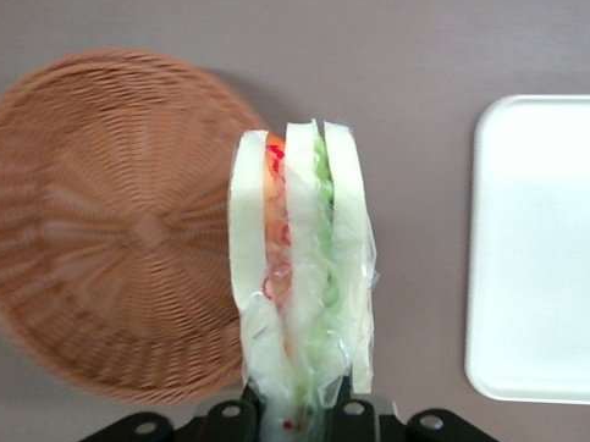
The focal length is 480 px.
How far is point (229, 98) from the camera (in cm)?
35.2
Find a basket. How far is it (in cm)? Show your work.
Position in the image: (100, 166)
Edge pixels: (92, 391), (126, 50)
Size in the image = sqrt((126 - 92)**2 + (391 - 50)**2) = 343 px
Physical size ~ 28.3 cm
Depth = focal length * physical size / size in the image = 480 * 28.3 / 343 = 39.6 cm
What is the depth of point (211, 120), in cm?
38.5
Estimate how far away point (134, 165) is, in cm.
41.1
